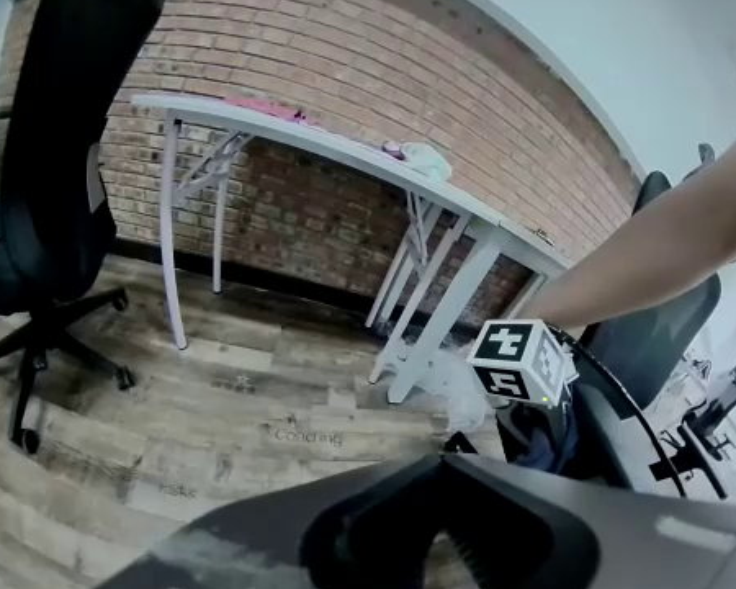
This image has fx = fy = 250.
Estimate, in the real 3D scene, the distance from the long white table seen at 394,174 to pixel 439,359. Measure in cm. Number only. 84.8
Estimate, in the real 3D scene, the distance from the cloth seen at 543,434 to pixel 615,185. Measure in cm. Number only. 155.2
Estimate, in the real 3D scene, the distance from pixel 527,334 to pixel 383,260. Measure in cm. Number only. 101.0
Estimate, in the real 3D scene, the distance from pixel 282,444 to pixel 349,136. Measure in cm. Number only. 106.4
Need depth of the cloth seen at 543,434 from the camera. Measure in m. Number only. 0.230
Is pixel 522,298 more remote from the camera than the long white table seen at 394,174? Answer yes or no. yes
